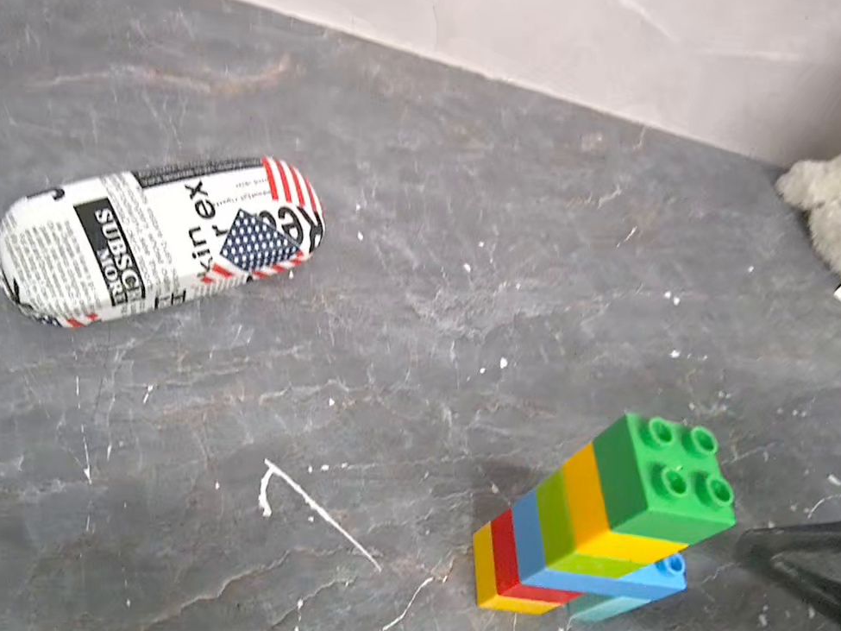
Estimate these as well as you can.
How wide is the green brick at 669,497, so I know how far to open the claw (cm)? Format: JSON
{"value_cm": 3.6}
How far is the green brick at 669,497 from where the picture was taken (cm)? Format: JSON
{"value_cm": 17.4}
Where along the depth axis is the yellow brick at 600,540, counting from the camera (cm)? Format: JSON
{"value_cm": 19.3}
